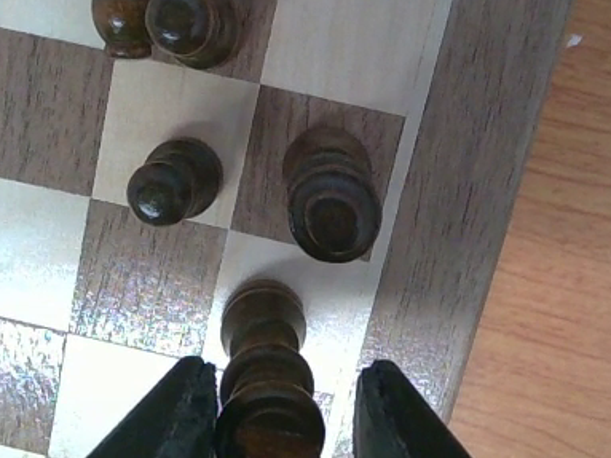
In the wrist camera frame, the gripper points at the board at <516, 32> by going up.
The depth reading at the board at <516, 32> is 0.120 metres.
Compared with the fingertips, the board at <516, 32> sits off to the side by 0.043 metres right.
